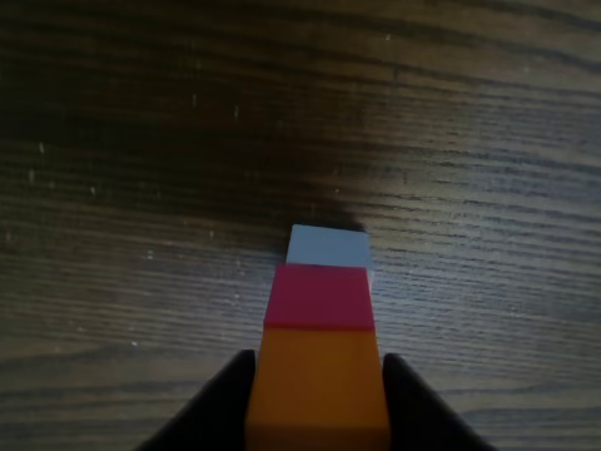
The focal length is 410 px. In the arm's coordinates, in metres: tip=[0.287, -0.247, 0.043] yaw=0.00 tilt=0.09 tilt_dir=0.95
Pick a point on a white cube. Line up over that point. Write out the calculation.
White cube: at (328, 246)
Going straight down, the gripper lands at: (315, 268)
Offset right in the image ≈ 0.004 m
Offset up in the image ≈ 0.014 m
Image right, in the arm's axes = (cos(yaw), sin(yaw)) = (cos(0.00), sin(0.00)) = (1.000, 0.000)
Image up, in the arm's axes = (-sin(yaw), cos(yaw)) = (0.000, 1.000)
Move = offset right × image right + offset up × image up = 0.004 × (1.000, 0.000) + 0.014 × (0.000, 1.000) = (0.004, 0.014) m
Goal = tip + move = (0.287, -0.247) + (0.004, 0.014) = (0.291, -0.233) m
Distance to move = √(0.004² + 0.014²) = 0.015 m
Lined up already (within 0.02 m)? 0.015 < 0.02, so yes
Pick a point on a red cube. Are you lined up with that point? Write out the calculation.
Red cube: at (319, 298)
Going straight down, the gripper lands at: (315, 268)
Offset right in the image ≈ 0.001 m
Offset up in the image ≈ 0.015 m, after correcting for the viewing angle (in raw pixels, the point is below the landing spot)
Image right, in the arm's axes = (cos(yaw), sin(yaw)) = (cos(0.00), sin(0.00)) = (1.000, 0.000)
Image up, in the arm's axes = (-sin(yaw), cos(yaw)) = (0.000, 1.000)
Move = offset right × image right + offset up × image up = 0.001 × (1.000, 0.000) + 0.015 × (0.000, 1.000) = (0.001, 0.015) m
Goal = tip + move = (0.287, -0.247) + (0.001, 0.015) = (0.288, -0.232) m
Distance to move = √(0.001² + 0.015²) = 0.015 m
Lined up (within 0.02 m)? 0.015 < 0.02, so yes
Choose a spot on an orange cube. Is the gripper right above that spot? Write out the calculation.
Orange cube: at (319, 407)
Going straight down, the gripper lands at: (315, 268)
Offset right in the image ≈ 0.001 m
Offset up in the image ≈ 0.013 m, after correcting for the viewing angle (in raw pixels, the point is below the landing spot)
Image right, in the arm's axes = (cos(yaw), sin(yaw)) = (cos(0.00), sin(0.00)) = (1.000, 0.000)
Image up, in the arm's axes = (-sin(yaw), cos(yaw)) = (0.000, 1.000)
Move = offset right × image right + offset up × image up = 0.001 × (1.000, 0.000) + 0.013 × (0.000, 1.000) = (0.001, 0.013) m
Goal = tip + move = (0.287, -0.247) + (0.001, 0.013) = (0.288, -0.234) m
Distance to move = √(0.001² + 0.013²) = 0.013 m
Lined up (within 0.02 m)? 0.013 < 0.02, so yes
